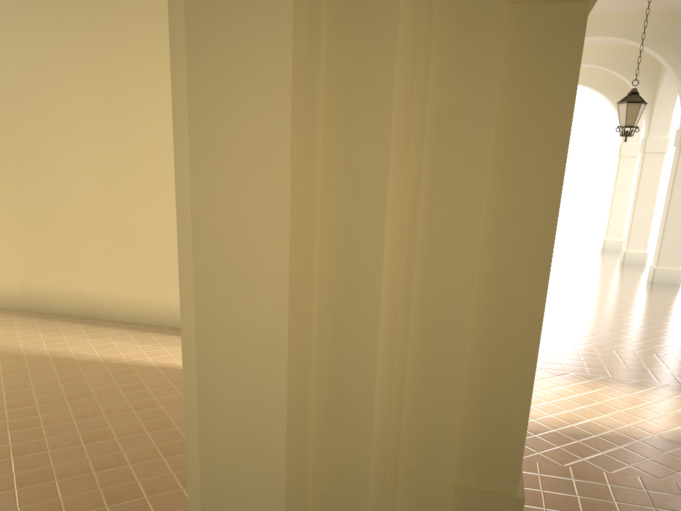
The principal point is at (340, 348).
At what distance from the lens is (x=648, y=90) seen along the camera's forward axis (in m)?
18.1

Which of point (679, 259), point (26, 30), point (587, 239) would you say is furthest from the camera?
point (587, 239)

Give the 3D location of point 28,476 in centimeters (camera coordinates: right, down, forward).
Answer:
(-267, 109, 498)

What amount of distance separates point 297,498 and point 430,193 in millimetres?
1559

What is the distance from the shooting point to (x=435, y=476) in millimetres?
3229

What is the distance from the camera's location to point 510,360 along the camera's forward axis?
156 inches

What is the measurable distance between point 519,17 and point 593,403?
501 cm

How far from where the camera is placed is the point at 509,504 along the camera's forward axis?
4186 mm

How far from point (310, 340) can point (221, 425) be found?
1.53 ft

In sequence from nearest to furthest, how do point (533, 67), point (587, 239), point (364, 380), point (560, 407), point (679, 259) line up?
point (364, 380) → point (533, 67) → point (560, 407) → point (679, 259) → point (587, 239)

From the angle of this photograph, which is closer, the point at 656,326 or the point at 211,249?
the point at 211,249

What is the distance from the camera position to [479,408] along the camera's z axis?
409 centimetres

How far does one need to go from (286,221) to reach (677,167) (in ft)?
54.3

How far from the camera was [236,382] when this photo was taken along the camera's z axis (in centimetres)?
210

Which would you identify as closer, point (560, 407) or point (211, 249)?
point (211, 249)

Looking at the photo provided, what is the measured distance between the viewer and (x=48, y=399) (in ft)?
21.6

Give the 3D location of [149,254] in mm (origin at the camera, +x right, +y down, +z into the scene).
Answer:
(-3083, -1520, 9424)

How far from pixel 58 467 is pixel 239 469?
366cm

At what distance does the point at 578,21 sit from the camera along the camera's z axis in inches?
131

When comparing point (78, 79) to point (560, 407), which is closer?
point (560, 407)

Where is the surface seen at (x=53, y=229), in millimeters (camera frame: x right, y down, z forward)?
(-4795, -1992, 9732)

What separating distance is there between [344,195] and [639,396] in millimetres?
6629

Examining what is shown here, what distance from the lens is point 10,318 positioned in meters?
9.80
